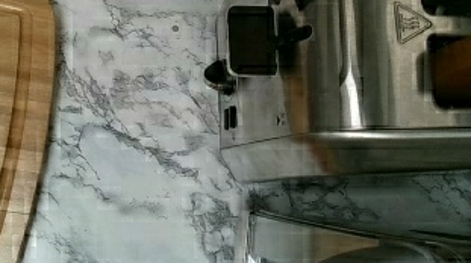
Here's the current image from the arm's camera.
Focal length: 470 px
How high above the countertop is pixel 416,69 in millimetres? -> 186 millimetres
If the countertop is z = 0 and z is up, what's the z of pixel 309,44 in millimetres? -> 166 millimetres
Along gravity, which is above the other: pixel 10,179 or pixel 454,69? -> pixel 454,69
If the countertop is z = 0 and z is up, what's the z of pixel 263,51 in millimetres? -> 143 millimetres
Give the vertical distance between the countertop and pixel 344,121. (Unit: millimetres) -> 173 millimetres
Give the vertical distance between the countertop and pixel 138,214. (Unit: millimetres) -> 0 millimetres
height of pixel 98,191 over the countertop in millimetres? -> 0 millimetres
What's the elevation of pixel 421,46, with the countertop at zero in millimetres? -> 189 millimetres
